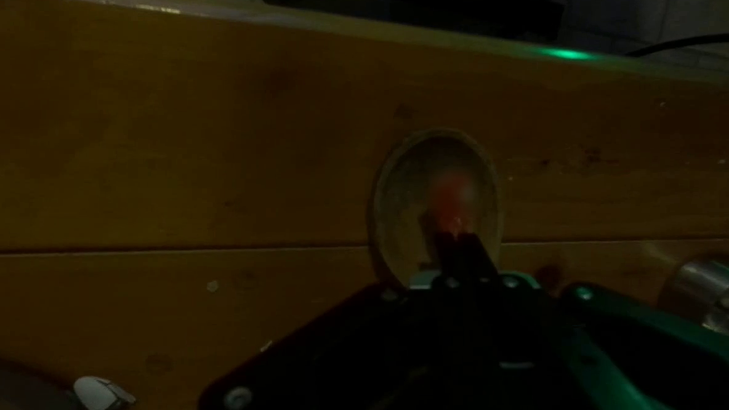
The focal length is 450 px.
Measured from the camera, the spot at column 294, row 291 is 0.184 m away.
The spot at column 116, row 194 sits 0.155 m from the camera.
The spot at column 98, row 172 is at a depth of 0.151 m.
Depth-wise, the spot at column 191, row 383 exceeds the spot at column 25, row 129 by 0.043 m.
